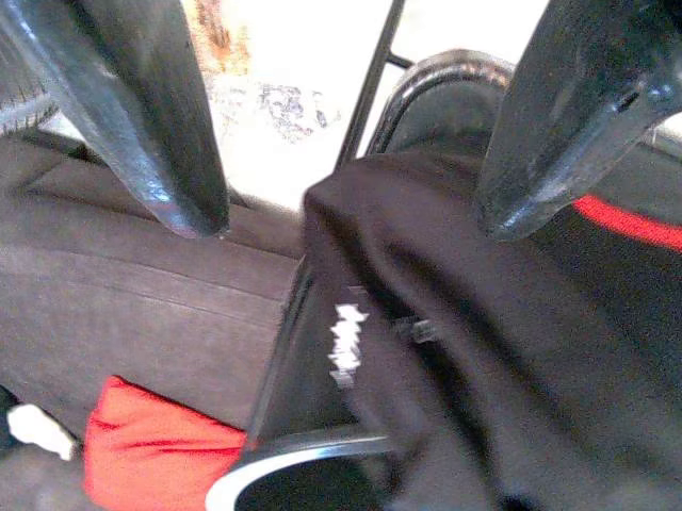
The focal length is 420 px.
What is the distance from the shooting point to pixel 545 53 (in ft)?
0.228

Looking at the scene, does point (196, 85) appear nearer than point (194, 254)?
Yes

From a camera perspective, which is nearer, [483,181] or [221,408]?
[483,181]

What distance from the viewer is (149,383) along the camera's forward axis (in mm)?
630

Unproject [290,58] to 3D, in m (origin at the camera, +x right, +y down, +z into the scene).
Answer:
(-0.087, -0.337, 0.710)

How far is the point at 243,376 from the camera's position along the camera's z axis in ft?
1.997

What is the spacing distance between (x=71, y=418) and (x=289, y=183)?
1.948ft

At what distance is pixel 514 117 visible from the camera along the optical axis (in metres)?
0.080

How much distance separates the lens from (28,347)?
64.6 cm

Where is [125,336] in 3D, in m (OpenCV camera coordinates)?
(-0.304, 0.108, 0.591)

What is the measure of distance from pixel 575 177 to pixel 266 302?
1.824ft

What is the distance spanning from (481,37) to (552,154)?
2.258ft

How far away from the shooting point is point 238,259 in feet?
2.086

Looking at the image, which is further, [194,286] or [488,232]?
[194,286]

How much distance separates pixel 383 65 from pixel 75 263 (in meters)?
0.486

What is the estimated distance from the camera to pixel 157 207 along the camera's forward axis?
78mm

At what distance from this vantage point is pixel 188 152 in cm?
7.3
